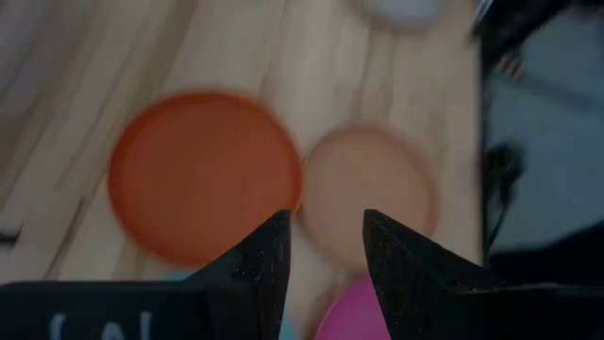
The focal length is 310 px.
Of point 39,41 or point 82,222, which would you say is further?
point 39,41

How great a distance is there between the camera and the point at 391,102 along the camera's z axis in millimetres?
450

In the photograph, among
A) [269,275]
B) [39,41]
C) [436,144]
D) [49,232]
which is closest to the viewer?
[269,275]

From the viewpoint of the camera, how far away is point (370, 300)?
353mm

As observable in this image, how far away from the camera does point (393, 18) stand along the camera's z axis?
19.58 inches

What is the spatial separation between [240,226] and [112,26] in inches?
11.37

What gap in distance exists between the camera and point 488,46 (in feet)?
1.781

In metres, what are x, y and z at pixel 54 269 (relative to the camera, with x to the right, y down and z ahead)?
(-0.237, 0.091, 0.286)

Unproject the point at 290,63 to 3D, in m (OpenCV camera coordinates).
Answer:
(-0.020, -0.151, 0.422)

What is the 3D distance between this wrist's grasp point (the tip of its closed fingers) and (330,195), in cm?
27.4

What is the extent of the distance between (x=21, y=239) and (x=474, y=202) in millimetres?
537

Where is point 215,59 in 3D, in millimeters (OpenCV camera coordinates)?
(-115, -147, 393)

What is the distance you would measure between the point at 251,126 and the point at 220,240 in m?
0.138

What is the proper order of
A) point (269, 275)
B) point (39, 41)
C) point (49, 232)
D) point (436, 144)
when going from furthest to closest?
1. point (436, 144)
2. point (39, 41)
3. point (49, 232)
4. point (269, 275)

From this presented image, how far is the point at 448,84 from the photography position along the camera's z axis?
49.2 centimetres

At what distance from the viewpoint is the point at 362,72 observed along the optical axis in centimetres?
45.1

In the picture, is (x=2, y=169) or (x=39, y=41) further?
(x=39, y=41)

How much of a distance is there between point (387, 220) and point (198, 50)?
378 mm

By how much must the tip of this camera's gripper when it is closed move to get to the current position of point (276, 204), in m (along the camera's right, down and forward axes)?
(-0.042, 0.017, 0.245)

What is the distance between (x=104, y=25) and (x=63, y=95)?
0.103 metres

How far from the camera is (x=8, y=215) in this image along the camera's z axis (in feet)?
0.946

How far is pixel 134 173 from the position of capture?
0.318m

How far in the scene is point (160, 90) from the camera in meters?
0.362

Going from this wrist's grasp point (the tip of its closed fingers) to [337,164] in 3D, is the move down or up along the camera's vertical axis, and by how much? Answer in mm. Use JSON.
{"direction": "up", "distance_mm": 30}

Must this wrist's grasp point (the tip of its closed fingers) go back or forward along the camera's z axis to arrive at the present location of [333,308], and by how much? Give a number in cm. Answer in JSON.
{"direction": "forward", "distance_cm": 22.3}

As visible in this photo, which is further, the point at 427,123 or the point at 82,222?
the point at 427,123

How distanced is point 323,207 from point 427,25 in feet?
1.232
